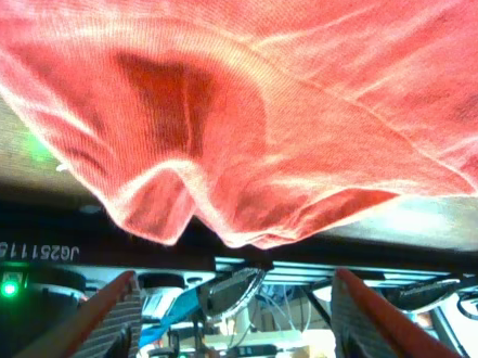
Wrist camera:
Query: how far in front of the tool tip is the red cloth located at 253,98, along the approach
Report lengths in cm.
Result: The red cloth located at 253,98 is 3.7 centimetres ahead.
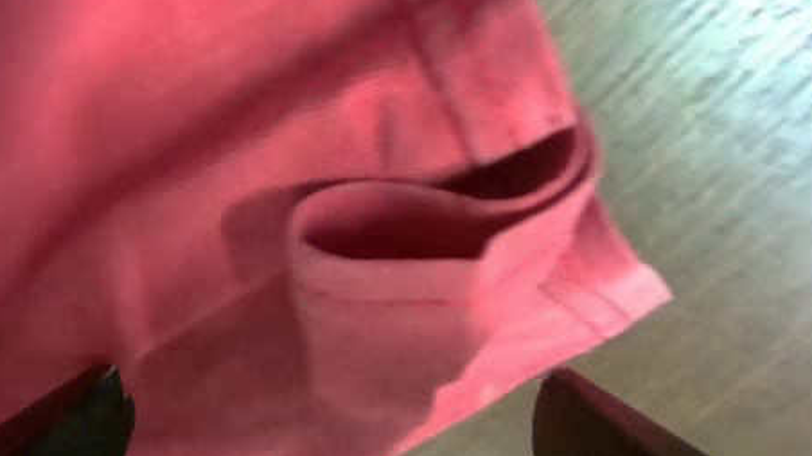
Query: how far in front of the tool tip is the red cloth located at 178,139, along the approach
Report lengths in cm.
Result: The red cloth located at 178,139 is 1.3 centimetres ahead.
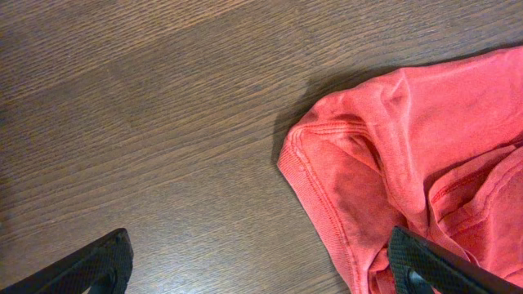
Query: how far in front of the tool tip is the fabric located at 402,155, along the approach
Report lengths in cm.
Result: The fabric located at 402,155 is 9.7 centimetres ahead.
